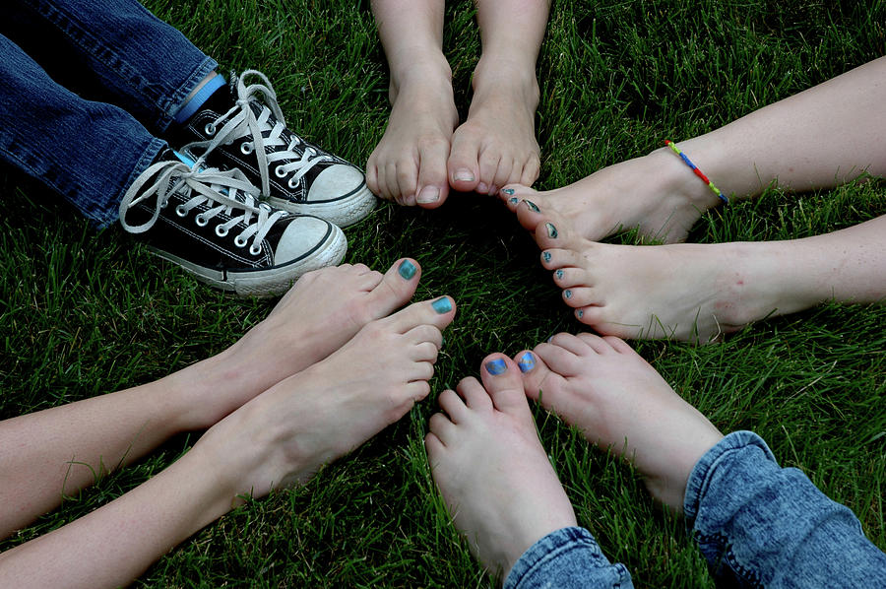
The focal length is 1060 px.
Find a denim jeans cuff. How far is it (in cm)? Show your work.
Position in the image: (712, 465)
Edges: (683, 513), (751, 431)
Size in pixels = sqrt((751 - 683)^2 + (513 - 431)^2) = 107 px
True size ≈ 8.0 cm
Depth = focal length * true size / size in pixels = 1060 * 8.0 / 107 = 79.3 cm
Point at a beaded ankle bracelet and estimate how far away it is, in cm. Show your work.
Position in the image: (697, 170)
Edges: (665, 139), (728, 203)
Size in pixels = sqrt((728 - 665)^2 + (203 - 139)^2) = 90 px
True size ≈ 8.1 cm
Depth = focal length * true size / size in pixels = 1060 * 8.1 / 90 = 95.4 cm
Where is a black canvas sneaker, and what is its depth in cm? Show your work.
Position in the image: (224, 229)
Edges: (126, 193), (335, 264)
Size in pixels = sqrt((335 - 126)^2 + (264 - 193)^2) = 221 px
True size ≈ 19.3 cm
Depth = focal length * true size / size in pixels = 1060 * 19.3 / 221 = 92.6 cm
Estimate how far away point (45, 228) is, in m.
0.927
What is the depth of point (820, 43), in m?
1.088
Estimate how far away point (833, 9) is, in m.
1.107
